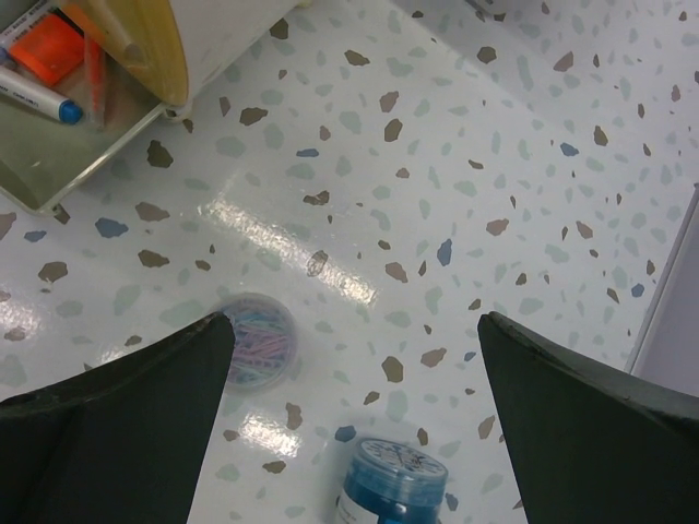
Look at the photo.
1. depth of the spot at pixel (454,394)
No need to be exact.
The spot at pixel (454,394) sits about 0.34 m away.
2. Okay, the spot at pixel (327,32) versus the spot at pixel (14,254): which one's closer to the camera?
The spot at pixel (14,254) is in front.
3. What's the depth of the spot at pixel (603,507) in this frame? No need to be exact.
Around 0.08 m.
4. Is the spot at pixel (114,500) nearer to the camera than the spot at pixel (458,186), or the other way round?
The spot at pixel (114,500) is the nearer one.
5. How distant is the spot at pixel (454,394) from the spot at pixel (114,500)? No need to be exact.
That's roughly 0.29 m.
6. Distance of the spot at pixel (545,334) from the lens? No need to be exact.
I'd say 0.36 m.
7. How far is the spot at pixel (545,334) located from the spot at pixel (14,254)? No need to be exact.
They're about 0.39 m apart.
